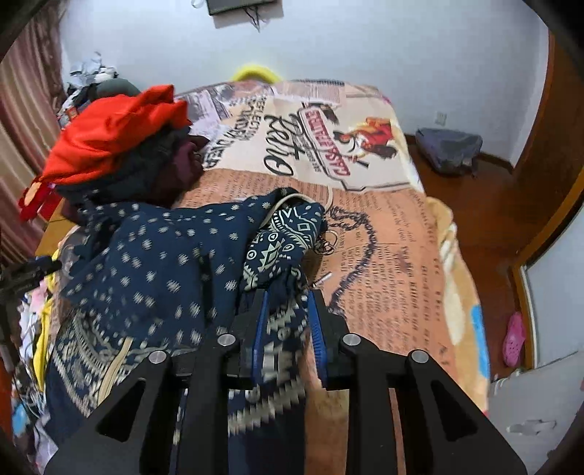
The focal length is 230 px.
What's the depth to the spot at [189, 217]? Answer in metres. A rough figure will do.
about 0.27 m
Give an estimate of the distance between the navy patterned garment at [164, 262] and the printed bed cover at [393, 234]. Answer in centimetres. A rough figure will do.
about 25 cm
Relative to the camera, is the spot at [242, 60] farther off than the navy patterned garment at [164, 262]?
yes
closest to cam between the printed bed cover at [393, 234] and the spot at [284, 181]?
the printed bed cover at [393, 234]
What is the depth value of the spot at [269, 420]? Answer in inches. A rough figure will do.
about 5 in
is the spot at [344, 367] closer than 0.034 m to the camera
no
